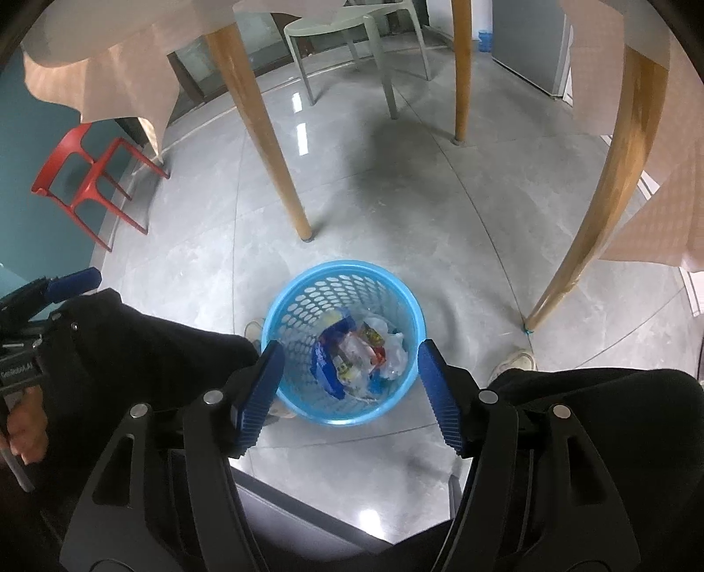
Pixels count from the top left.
Give me the depth of the surface at (370, 120). Use a full sentence.
Answer:
The camera sees the surface at (370, 120) at a depth of 96.7 centimeters.
Which one is more in the foreground, the surface at (574, 278) or the surface at (272, 141)? Use a full sentence.
Answer:
Of the surface at (574, 278) and the surface at (272, 141), the lower depth value goes to the surface at (574, 278).
What's the camera depth reading for the surface at (442, 485)? Use a full sentence.
Answer:
The surface at (442, 485) is at a depth of 46.9 centimeters.
What's the as-the-crow-flies distance from the surface at (444, 372) to the surface at (442, 485)? Use a full sentence.
Answer:
The 3D distance between the surface at (444, 372) and the surface at (442, 485) comes to 61.3 centimeters.
Between the surface at (370, 120) and the surface at (339, 499), how far is it? Use a full sentence.
Answer:
The 3D distance between the surface at (339, 499) and the surface at (370, 120) comes to 128.0 centimeters.
What distance is the surface at (444, 372) from the camera at? Use a full sentence.
Answer:
The distance between the camera and the surface at (444, 372) comes out to 9.0 centimeters.
